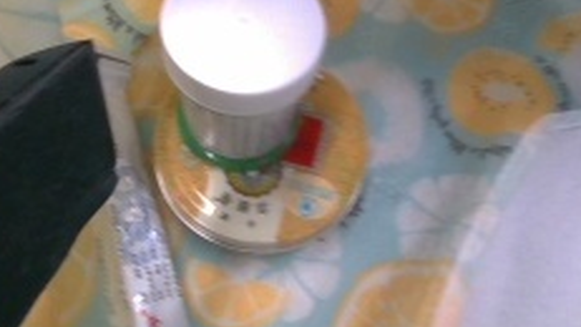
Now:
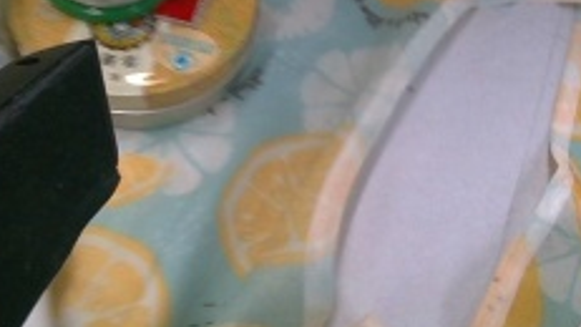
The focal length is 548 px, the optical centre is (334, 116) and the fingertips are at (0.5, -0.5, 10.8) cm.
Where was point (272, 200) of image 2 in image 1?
[376, 325]
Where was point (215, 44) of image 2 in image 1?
[334, 189]
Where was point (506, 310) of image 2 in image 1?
out of view
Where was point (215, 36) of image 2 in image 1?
[333, 182]
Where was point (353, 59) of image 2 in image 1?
[441, 184]
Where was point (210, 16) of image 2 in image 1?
[328, 162]
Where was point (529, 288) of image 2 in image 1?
out of view
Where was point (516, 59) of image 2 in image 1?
out of view
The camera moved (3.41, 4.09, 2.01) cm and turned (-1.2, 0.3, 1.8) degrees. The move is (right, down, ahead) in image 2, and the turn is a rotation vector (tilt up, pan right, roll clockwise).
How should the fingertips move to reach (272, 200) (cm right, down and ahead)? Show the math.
In image 1: (376, 325)
Lens distortion: small
Without the rotation = (376, 325) rotated by (1.2, -0.3, -1.8) degrees = (379, 311)
Shift in y = 311 - 200 = 111 px
Pixels from centre = 311 - 116 = 195 px
Depth = (focal length * move down - pixels from centre * move ahead) / shift = (548 * 4.09 - 195 * 2.01) / 111 = (2241.32 - 391.95) / 111 = 1849.37 / 111 = 16.7 cm
Right of the camera = (x - centre x) * depth / focal length = (272 - 334) * 16.7 / 548 = -1.9 cm
Down from the camera = (y - centre y) * depth / focal length = (200 - 116) * 16.7 / 548 = 2.6 cm
Offset = (right, down, depth) - fingertips = (-1.9, 2.6, 16.7) - (0.5, -0.5, 10.8) = (-2.4, 3.1, 5.9) cm
Between the fingers? no
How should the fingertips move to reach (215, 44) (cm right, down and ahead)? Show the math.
In image 1: (334, 189)
Lens distortion: small
Without the rotation = (334, 189) rotated by (1.2, -0.3, -1.8) degrees = (333, 177)
Shift in y = 177 - 44 = 133 px
Pixels from centre = 177 - 116 = 61 px
Depth = (focal length * move down - pixels from centre * move ahead) / shift = (548 * 4.09 - 61 * 2.01) / 133 = (2241.32 - 122.61) / 133 = 2118.71 / 133 = 15.9 cm
Right of the camera = (x - centre x) * depth / focal length = (215 - 334) * 15.9 / 548 = -3.5 cm
Down from the camera = (y - centre y) * depth / focal length = (44 - 116) * 15.9 / 548 = -2.1 cm
Offset = (right, down, depth) - fingertips = (-3.5, -2.1, 15.9) - (0.5, -0.5, 10.8) = (-4.0, -1.6, 5.1) cm
Between the fingers? no
